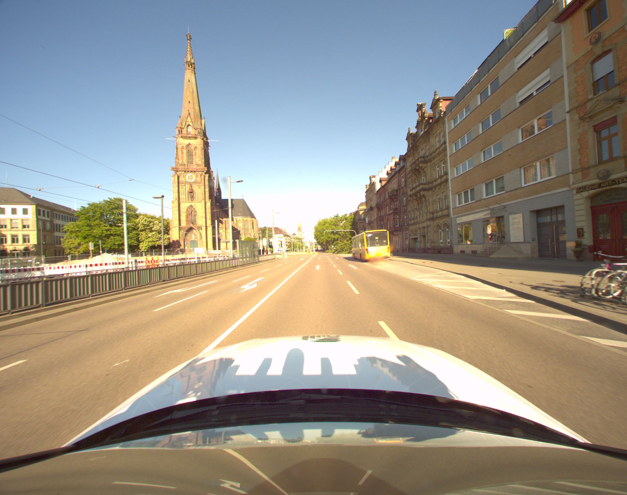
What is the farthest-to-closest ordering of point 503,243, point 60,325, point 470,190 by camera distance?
1. point 470,190
2. point 503,243
3. point 60,325

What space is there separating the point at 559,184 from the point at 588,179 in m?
1.79

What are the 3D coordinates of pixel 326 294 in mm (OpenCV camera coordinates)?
(295, 1591, 7767)

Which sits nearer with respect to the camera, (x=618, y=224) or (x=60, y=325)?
(x=60, y=325)

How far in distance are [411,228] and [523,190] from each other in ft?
73.9

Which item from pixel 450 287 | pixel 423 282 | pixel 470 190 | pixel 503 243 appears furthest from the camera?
pixel 470 190

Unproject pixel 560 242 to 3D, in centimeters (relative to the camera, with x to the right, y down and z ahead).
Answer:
(1677, -22, 1622)

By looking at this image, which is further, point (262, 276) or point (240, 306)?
point (262, 276)

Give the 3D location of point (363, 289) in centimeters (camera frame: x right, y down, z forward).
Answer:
(171, 158, 872)

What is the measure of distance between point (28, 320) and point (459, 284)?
13.3m

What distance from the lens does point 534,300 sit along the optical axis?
599 centimetres

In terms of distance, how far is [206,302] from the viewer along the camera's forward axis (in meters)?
7.53

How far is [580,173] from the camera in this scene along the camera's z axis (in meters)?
14.0

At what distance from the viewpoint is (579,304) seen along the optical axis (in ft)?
16.5

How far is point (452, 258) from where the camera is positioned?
21.2m

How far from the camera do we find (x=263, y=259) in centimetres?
3416

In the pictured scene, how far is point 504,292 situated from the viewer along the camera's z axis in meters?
7.02

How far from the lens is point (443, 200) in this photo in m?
30.3

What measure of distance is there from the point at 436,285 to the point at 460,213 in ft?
70.7

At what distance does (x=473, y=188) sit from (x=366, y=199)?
5249 cm

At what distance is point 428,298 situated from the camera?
6.91 metres

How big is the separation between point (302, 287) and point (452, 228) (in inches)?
1000

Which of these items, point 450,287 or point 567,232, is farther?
point 567,232
